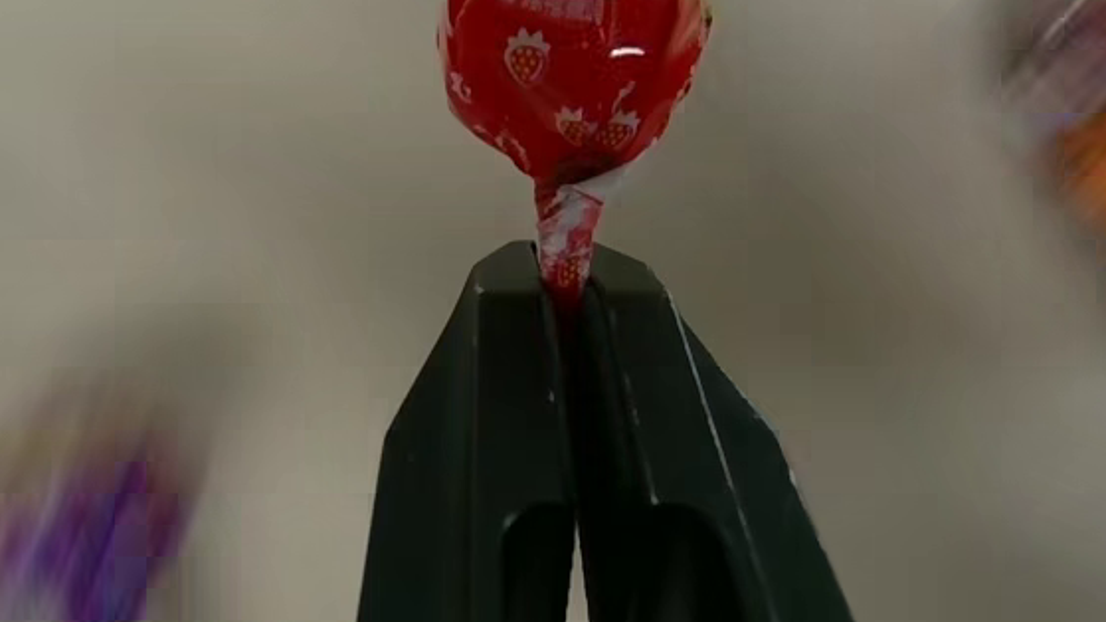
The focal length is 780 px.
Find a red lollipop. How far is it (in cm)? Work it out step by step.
Position in the image: (576, 14)
Opposite edges: (444, 17), (661, 131)
Size in the image = sqrt((661 - 444)^2 + (131 - 17)^2) = 245 px
Real size ≈ 2.4 cm
Distance = focal length * real size / size in the image = 780 * 2.4 / 245 = 7.6 cm
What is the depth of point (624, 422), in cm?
6.4
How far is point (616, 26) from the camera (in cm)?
7.2
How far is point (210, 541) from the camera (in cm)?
11.3
